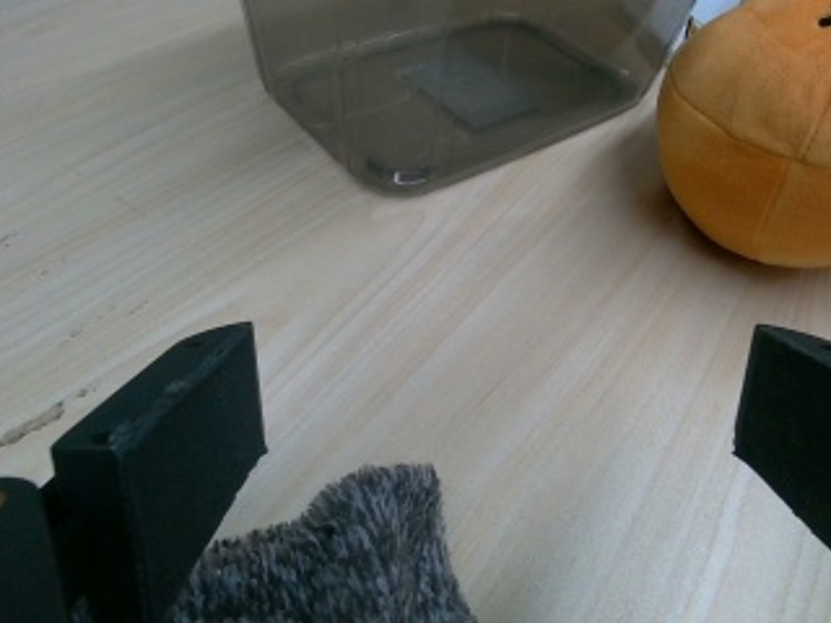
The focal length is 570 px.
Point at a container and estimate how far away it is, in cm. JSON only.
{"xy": [432, 86], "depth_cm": 21.1}
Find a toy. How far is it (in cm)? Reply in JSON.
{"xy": [829, 97], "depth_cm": 17.4}
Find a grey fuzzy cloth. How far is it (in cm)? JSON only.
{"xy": [346, 564], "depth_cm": 12.5}
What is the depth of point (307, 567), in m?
0.125
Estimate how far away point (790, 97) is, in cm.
18.0
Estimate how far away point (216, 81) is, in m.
0.296
